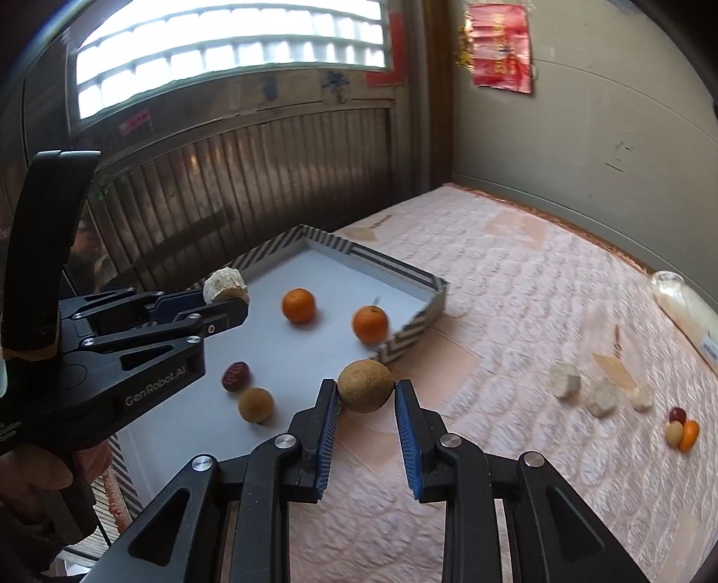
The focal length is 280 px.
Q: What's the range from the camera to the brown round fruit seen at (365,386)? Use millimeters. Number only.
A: 110
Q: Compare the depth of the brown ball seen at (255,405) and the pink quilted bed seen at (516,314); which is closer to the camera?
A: brown ball
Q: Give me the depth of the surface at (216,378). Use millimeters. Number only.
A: 227
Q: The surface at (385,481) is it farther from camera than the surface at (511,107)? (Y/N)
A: N
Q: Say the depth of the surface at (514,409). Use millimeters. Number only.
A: 187
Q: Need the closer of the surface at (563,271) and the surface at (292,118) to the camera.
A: surface at (563,271)
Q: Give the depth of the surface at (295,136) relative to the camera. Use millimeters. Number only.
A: 401
